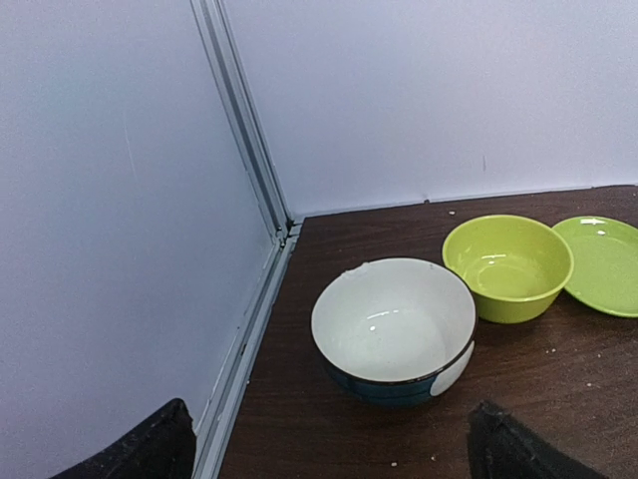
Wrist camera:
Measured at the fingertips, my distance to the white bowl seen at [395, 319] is 17.0 cm.
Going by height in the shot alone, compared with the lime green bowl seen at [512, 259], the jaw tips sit lower.
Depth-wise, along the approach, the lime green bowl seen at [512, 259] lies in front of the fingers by 19.8 cm.
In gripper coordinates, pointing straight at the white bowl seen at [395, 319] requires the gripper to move down.
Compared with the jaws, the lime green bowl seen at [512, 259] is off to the right.
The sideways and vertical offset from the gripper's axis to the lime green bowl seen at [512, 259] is 17.5 cm to the right and 4.1 cm down.
